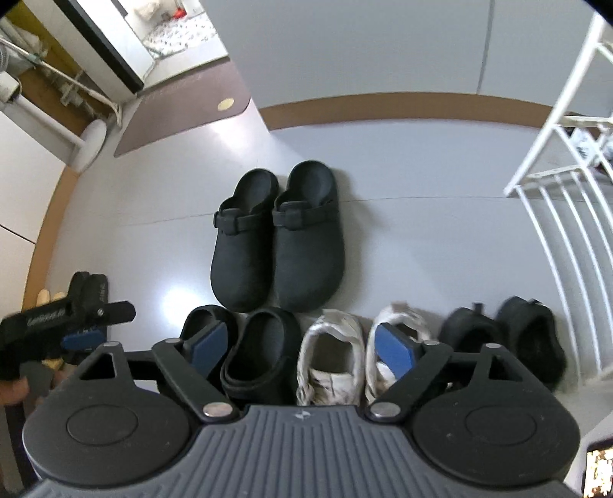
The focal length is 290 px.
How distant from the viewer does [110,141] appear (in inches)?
35.23

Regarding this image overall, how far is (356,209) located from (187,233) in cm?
37.3

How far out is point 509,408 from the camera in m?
0.049

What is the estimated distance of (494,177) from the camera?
0.473 meters

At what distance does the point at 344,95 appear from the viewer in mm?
514

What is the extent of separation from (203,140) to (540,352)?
887 millimetres

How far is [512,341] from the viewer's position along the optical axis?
1.001 ft

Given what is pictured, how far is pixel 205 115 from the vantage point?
74.5 centimetres

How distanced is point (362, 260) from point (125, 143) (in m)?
0.942

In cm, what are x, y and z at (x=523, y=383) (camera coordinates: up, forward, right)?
(-3.5, 5.6, 6.1)

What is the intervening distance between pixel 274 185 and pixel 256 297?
0.723ft

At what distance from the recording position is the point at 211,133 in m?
0.704

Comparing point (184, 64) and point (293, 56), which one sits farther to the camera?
point (184, 64)

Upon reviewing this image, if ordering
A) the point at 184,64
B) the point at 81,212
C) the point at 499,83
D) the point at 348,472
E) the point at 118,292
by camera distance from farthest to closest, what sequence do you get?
the point at 184,64
the point at 81,212
the point at 118,292
the point at 499,83
the point at 348,472

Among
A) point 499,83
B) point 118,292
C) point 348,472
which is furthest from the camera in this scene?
point 118,292

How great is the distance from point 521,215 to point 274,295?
0.506 m

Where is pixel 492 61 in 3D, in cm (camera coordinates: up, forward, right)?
(37.6, 34.8, 35.4)

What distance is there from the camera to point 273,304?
0.492m

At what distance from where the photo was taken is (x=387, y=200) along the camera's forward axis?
0.513 m

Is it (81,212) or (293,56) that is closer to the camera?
(293,56)

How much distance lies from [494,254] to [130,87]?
1434 millimetres

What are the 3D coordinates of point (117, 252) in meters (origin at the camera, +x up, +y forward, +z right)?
(0.021, 0.650, -0.508)

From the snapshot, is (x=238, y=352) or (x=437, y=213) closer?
(x=238, y=352)
